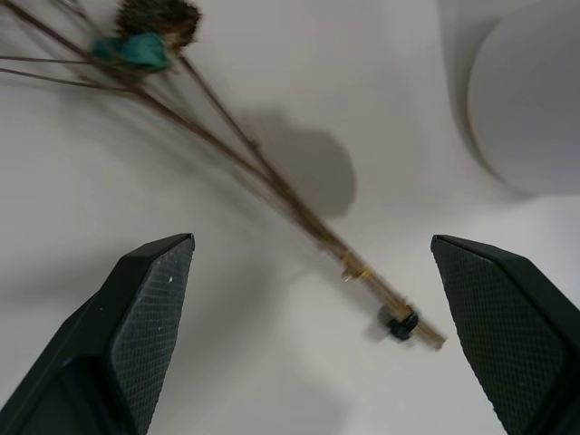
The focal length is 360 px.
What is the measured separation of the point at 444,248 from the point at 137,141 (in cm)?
10.6

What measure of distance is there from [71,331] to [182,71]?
0.096 meters

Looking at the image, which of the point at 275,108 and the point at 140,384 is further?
the point at 275,108

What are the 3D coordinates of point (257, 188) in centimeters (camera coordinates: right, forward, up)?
(-1.2, 13.5, 1.1)

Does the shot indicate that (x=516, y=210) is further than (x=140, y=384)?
Yes

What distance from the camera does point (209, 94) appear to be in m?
0.126

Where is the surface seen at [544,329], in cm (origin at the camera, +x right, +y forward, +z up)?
(4.5, 6.2, -1.9)

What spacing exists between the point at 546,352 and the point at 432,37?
0.133 metres

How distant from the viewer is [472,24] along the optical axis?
0.152 meters

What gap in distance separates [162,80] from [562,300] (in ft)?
0.422

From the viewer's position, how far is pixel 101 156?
0.402 ft

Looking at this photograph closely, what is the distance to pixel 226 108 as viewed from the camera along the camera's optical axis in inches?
5.07

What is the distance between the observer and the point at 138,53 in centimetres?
12.0

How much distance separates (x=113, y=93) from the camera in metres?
0.122

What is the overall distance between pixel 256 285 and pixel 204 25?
0.096 m

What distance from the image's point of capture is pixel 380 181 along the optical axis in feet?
0.475

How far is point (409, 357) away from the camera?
0.485 ft

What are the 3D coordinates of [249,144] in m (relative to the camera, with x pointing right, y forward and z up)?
(-0.015, 0.132, 0.027)

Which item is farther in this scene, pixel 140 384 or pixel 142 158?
pixel 142 158

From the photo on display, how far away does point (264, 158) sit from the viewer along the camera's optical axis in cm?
13.4

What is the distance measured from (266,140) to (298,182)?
0.020 m

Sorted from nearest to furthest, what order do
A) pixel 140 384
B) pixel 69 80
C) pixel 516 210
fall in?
pixel 140 384
pixel 69 80
pixel 516 210

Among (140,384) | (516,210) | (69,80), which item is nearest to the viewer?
(140,384)
